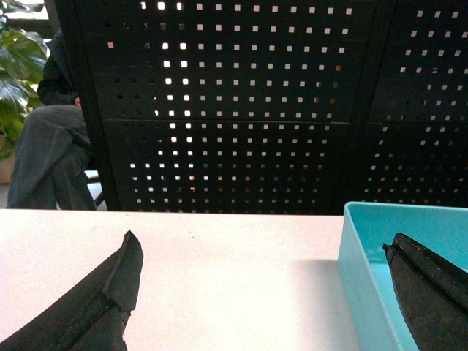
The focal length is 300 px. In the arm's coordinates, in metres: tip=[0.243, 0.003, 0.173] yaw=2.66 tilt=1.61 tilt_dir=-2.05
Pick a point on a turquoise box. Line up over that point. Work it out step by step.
Turquoise box: at (366, 278)
Going straight down, the gripper lands: below the picture
Offset right in the picture: about 0.118 m
Offset up in the picture: about 0.134 m
Picture right, in the arm's axes = (cos(yaw), sin(yaw)) = (cos(2.66), sin(2.66)) = (-0.886, 0.463)
Picture up, in the arm's axes = (-sin(yaw), cos(yaw)) = (-0.463, -0.886)
Move = offset right * picture right + offset up * picture up = 0.118 * (-0.886, 0.463) + 0.134 * (-0.463, -0.886) = (-0.167, -0.064) m
New position = tip + move = (0.243, 0.003) + (-0.167, -0.064) = (0.076, -0.061) m
Distance to move = sqrt((-0.167)^2 + (-0.064)^2) = 0.179 m
Lined up to begin with (within 0.02 m)? 0.179 >= 0.02, so no
